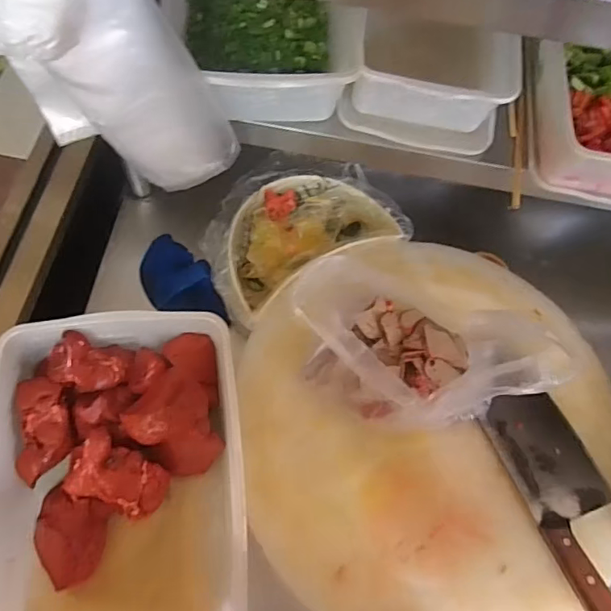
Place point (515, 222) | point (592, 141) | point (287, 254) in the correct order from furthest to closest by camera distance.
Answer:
point (515, 222) → point (287, 254) → point (592, 141)

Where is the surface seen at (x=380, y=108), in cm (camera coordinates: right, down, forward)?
(8.2, -22.0, 57.9)

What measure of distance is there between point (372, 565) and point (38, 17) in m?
0.60

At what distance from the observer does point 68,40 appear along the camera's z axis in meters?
0.38

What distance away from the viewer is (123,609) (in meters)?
0.59

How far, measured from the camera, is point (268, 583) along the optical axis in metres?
0.62

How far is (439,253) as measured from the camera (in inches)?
28.13

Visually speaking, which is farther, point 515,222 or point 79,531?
point 515,222

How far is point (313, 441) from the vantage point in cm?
62.3

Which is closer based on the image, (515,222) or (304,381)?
(304,381)

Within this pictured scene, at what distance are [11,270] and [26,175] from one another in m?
0.13

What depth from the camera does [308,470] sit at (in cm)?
61.4

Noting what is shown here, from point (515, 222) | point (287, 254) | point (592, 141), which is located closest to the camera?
point (592, 141)

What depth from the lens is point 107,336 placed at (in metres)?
0.63

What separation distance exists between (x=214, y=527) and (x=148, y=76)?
0.51m

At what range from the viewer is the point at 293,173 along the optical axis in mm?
728

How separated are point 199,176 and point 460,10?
0.67 m

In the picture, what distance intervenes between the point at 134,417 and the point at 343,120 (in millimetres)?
413

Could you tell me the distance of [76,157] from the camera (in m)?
0.65

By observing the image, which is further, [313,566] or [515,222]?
[515,222]

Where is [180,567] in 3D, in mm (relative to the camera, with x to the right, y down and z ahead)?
(-146, 300, 626)

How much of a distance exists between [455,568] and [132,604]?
35.5cm

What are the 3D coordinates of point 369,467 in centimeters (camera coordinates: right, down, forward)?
(7.0, 18.2, 62.7)
